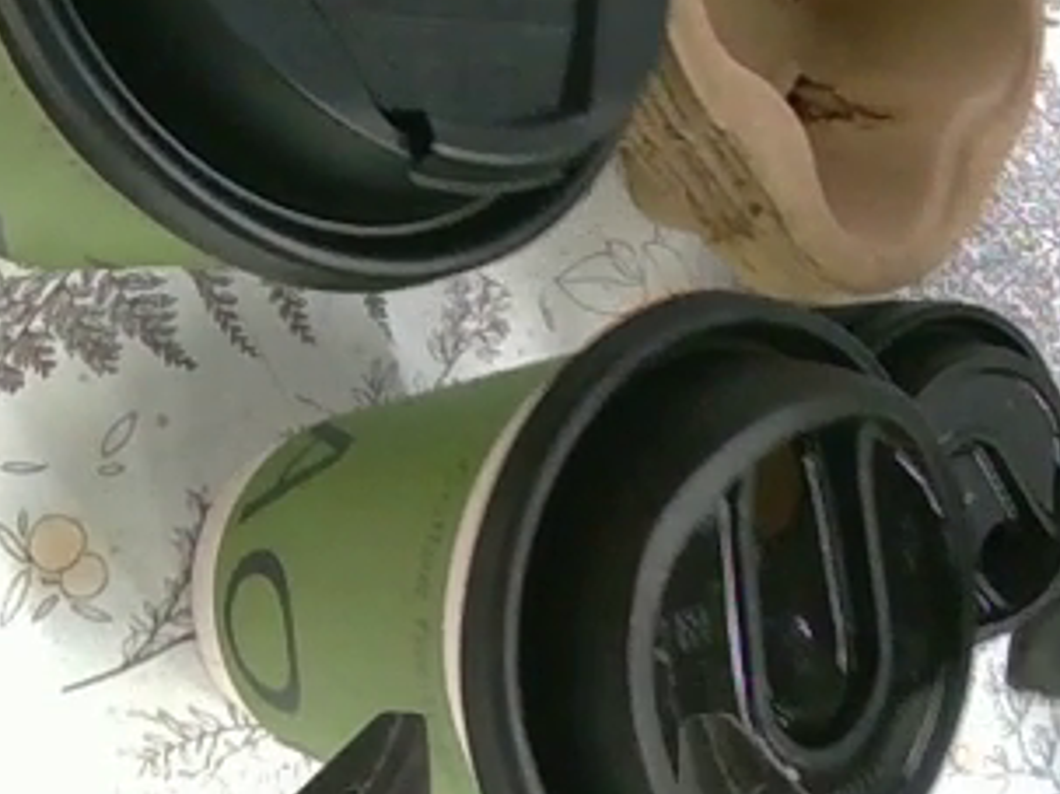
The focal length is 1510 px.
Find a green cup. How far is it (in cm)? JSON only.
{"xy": [610, 543], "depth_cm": 18.2}
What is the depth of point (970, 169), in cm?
31.3
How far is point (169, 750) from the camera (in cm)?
27.1
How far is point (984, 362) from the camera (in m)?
0.34
